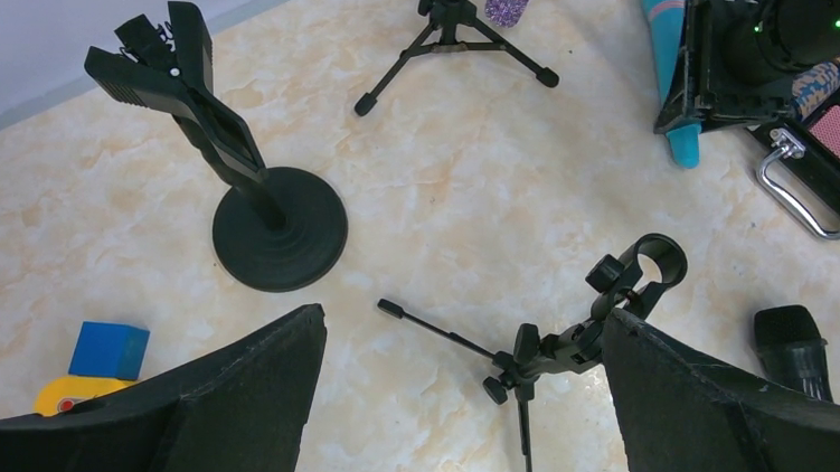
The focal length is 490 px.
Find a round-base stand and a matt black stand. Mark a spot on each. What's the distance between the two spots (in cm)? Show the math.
Round-base stand: at (277, 261), depth ≈ 39.0 cm
Matt black stand: at (281, 225), depth ≈ 39.2 cm
Gap in the image plane ≈ 2.9 cm
Depth gap = 39.2 - 39.0 = 0.2 cm
Straight-line distance = sqrt(gap in the image plane^2 + depth gap^2) = sqrt(2.9^2 + 0.2^2) = 2.9 cm
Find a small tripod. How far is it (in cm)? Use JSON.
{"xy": [567, 352], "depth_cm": 22.8}
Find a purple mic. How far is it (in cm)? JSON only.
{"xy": [508, 18], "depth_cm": 46.1}
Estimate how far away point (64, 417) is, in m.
0.07
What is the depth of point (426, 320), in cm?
40.3
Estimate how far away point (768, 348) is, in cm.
39.0
